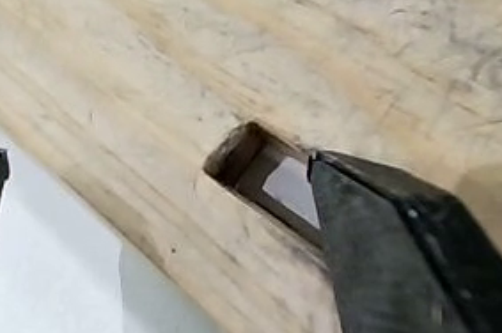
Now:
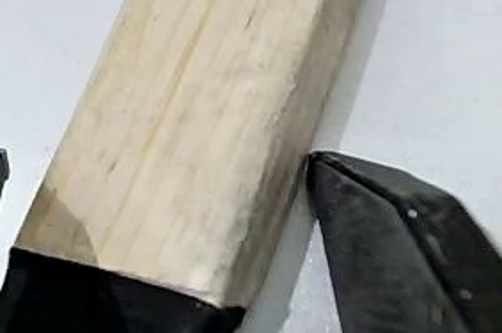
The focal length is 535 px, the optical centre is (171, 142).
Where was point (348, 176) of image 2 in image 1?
on the gripper
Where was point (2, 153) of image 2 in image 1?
on the gripper
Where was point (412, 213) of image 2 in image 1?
on the gripper
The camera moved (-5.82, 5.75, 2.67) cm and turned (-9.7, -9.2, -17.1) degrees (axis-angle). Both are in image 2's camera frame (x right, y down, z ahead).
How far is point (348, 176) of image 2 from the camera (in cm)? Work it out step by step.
In image 1: it moves with the camera, so can't triangulate
Estimated depth ~ 8.0 cm
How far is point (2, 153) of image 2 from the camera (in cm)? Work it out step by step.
In image 1: it moves with the camera, so can't triangulate
Estimated depth ~ 9.1 cm
